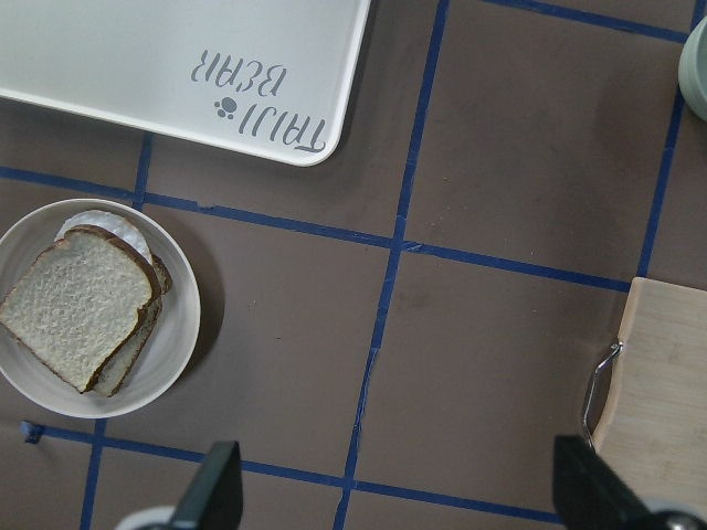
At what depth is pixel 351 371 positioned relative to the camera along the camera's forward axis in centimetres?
49.0

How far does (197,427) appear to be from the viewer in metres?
0.493

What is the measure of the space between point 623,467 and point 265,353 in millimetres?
356

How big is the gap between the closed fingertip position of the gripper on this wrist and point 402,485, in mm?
375

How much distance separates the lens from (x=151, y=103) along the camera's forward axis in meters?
0.468

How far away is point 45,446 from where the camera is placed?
494mm

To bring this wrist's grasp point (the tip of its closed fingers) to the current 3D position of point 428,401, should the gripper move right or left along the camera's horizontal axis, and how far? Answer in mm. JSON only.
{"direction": "right", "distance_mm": 58}

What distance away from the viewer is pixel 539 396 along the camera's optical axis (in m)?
0.494

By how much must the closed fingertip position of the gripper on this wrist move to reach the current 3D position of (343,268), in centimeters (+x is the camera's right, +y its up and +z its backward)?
(-2.4, 5.4, -32.3)

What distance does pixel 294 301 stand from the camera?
19.10 inches

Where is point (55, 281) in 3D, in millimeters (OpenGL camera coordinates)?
(-258, -14, -440)

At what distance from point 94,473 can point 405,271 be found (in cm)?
35.9

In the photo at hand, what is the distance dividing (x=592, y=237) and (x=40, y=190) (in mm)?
519

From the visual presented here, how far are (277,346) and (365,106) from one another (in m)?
0.238

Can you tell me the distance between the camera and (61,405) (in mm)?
468

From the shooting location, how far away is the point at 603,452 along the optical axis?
48.4 cm

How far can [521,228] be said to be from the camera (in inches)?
18.98

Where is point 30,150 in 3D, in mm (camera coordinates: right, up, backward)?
(-301, 106, -474)

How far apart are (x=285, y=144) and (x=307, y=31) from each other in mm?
103

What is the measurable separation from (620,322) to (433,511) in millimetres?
256

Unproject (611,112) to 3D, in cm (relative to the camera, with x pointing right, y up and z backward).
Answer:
(23.7, 14.2, -47.5)

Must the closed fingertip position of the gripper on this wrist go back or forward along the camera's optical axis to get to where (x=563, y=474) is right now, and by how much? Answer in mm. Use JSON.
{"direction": "back", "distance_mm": 22}
